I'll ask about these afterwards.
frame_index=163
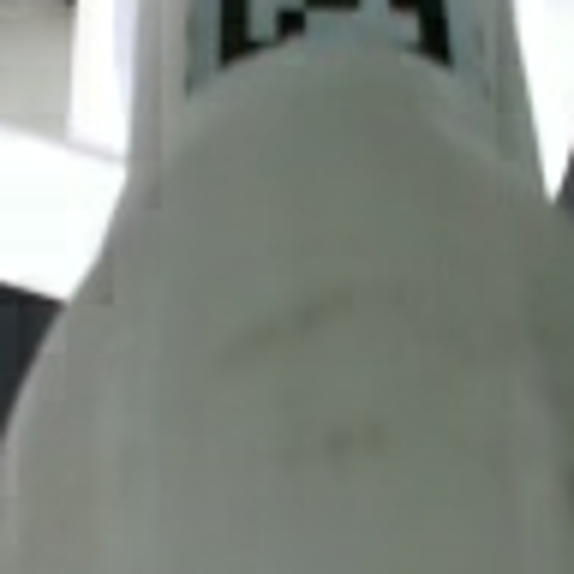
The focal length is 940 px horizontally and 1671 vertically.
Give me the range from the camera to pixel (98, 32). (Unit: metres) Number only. 0.130
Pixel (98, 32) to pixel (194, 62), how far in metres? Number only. 0.046
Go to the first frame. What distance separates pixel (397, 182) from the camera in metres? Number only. 0.068
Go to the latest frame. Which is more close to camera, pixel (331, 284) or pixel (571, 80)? pixel (331, 284)
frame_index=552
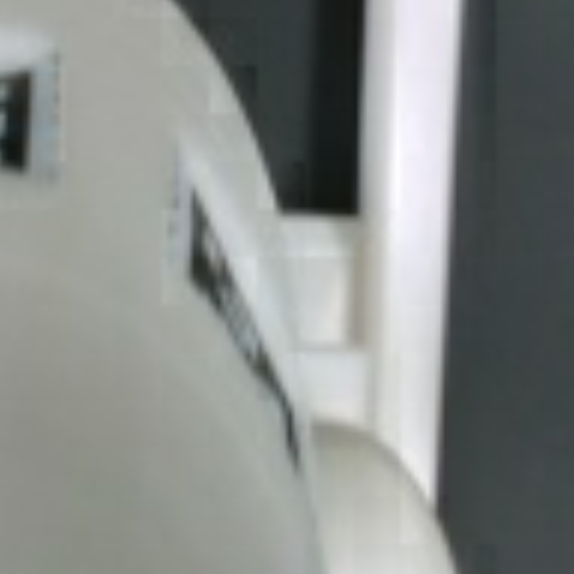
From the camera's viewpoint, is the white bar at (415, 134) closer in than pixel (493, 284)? yes
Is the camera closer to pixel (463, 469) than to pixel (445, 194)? no
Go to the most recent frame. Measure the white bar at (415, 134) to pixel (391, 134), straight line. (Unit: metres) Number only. 0.007
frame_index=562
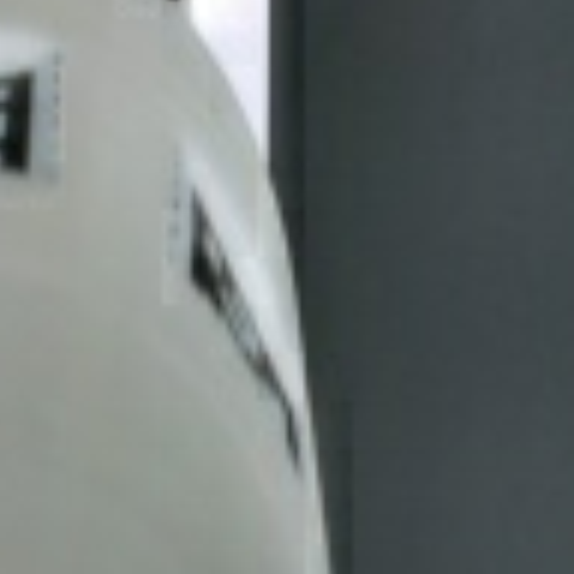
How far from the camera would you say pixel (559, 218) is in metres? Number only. 0.302
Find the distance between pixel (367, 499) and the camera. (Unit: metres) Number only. 0.294
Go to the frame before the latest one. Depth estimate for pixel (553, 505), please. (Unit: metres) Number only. 0.348
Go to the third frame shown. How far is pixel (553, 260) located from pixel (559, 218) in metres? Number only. 0.008
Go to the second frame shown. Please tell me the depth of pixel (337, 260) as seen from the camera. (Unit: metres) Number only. 0.308
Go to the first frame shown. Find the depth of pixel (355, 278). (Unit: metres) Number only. 0.063
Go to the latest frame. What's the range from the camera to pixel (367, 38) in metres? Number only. 0.283
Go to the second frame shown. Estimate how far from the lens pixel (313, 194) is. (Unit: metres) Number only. 0.318
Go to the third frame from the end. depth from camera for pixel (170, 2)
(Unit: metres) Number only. 0.094
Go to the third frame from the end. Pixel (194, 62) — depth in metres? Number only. 0.088
